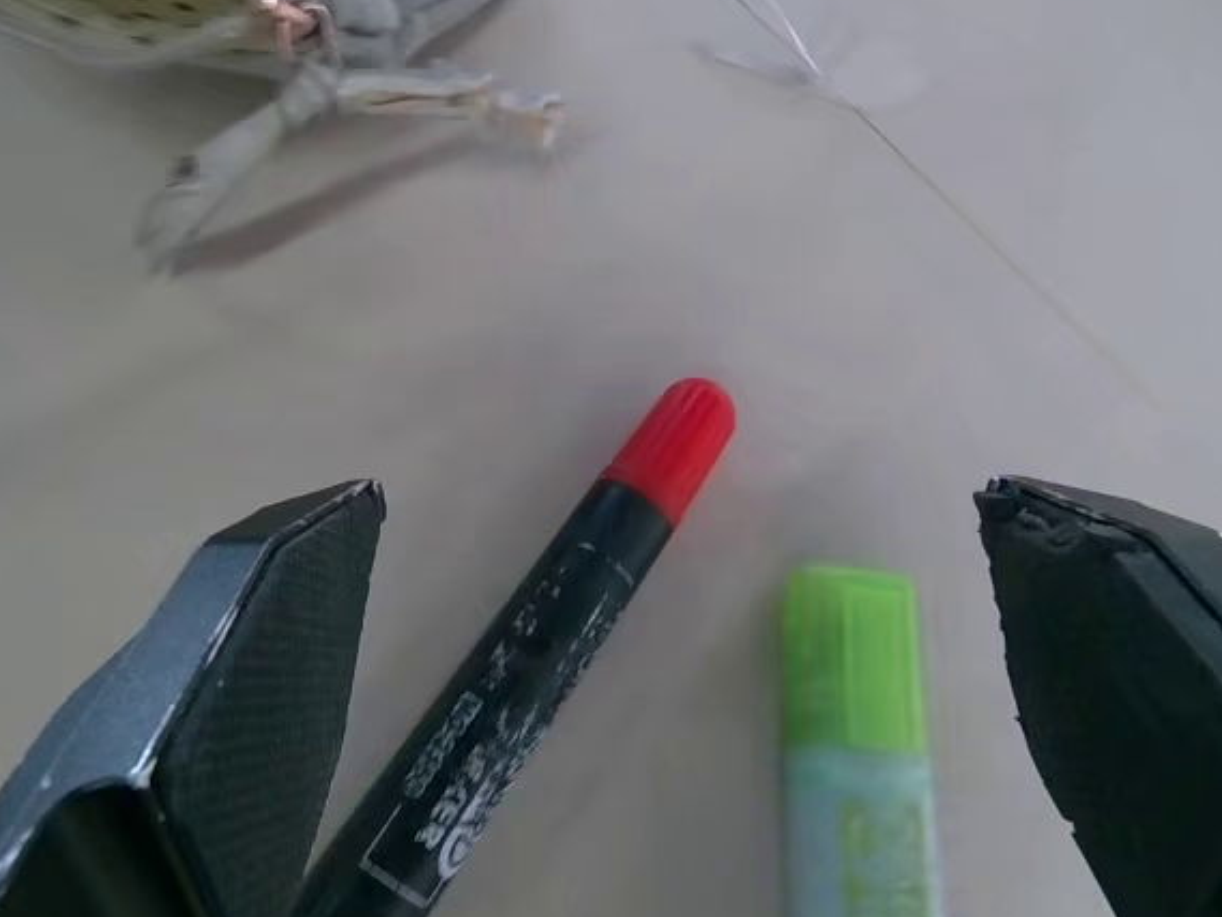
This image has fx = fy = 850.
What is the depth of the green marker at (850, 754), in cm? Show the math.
Actual size ≈ 2.4 cm
Endpoints: (782, 756), (926, 753)
Apparent size = sqrt((926 - 782)^2 + (756 - 753)^2) = 144 px
Depth = focal length * actual size / apparent size = 850 * 2.4 / 144 = 14.2 cm
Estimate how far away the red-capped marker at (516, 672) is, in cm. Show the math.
Actual size ≈ 1.6 cm
Endpoints: (476, 646), (561, 703)
Apparent size = sqrt((561 - 476)^2 + (703 - 646)^2) = 102 px
Depth = focal length * actual size / apparent size = 850 * 1.6 / 102 = 13.3 cm
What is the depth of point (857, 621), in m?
0.153
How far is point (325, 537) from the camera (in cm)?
8.4
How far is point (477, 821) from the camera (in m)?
0.125
